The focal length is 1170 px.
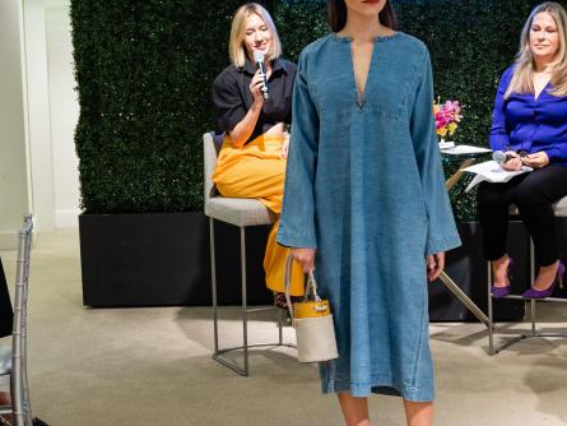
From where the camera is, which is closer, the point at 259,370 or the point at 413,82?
the point at 413,82

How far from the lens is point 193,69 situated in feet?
21.9

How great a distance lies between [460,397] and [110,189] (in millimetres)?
2743

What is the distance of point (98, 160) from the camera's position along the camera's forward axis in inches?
266

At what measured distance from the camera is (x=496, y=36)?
6.28 m

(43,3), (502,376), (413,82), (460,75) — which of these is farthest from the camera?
(43,3)

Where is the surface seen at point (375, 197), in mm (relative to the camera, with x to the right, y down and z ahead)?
(279, -48, 3543)

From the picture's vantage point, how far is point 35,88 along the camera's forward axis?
30.8 feet

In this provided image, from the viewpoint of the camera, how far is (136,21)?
6646mm

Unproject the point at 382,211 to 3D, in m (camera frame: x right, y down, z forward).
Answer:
(0.30, -0.01, 3.55)

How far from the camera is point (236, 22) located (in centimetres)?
601

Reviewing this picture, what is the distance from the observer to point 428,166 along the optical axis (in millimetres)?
3569

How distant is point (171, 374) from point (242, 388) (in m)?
0.42

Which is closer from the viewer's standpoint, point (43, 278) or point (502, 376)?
point (502, 376)

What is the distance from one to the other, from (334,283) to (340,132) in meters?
0.47

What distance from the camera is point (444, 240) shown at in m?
3.60

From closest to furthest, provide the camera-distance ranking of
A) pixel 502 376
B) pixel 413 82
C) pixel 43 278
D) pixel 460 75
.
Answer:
pixel 413 82 < pixel 502 376 < pixel 460 75 < pixel 43 278

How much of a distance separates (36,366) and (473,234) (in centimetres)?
237

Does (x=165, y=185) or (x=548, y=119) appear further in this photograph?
(x=165, y=185)

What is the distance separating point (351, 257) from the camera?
3.57m

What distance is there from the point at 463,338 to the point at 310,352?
2.54 metres

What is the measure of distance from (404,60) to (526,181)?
7.29 feet

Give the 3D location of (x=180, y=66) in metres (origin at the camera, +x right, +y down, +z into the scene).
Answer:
(-0.58, -0.82, 6.66)
